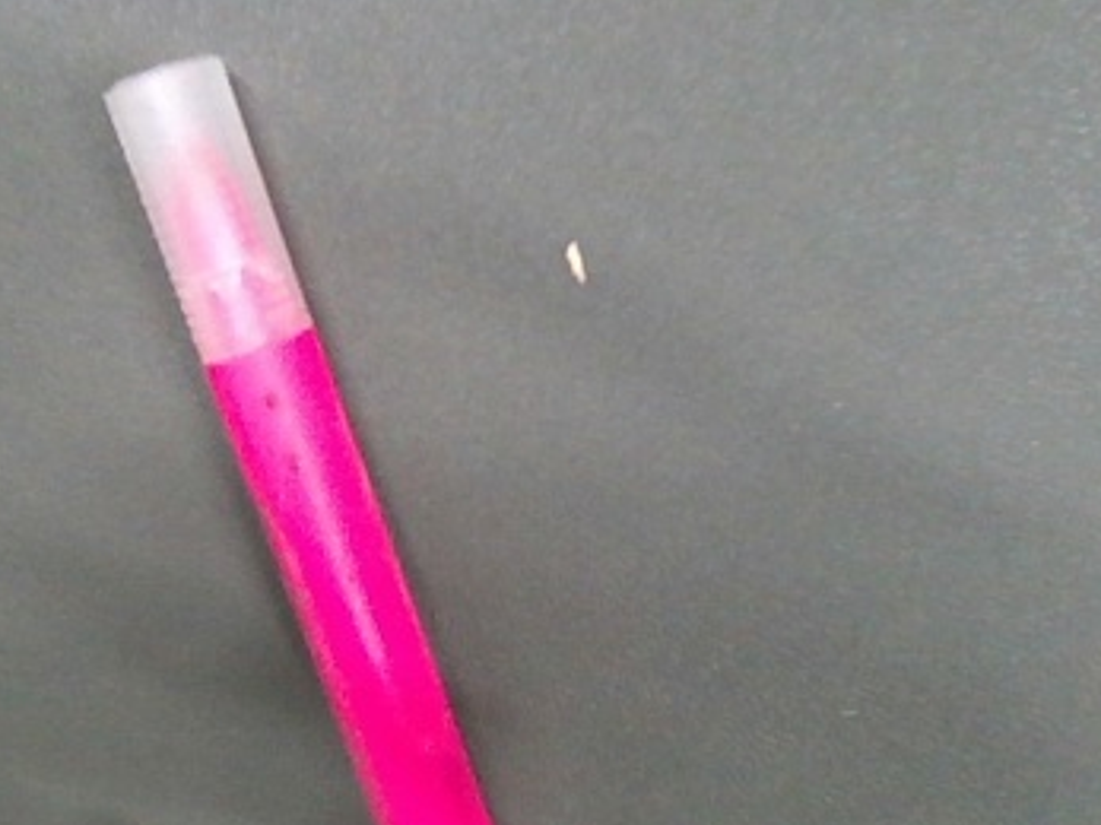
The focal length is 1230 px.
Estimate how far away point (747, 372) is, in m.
0.16
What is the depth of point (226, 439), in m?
0.17
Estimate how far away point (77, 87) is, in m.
0.16
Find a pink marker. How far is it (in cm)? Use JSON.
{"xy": [322, 528], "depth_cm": 15.7}
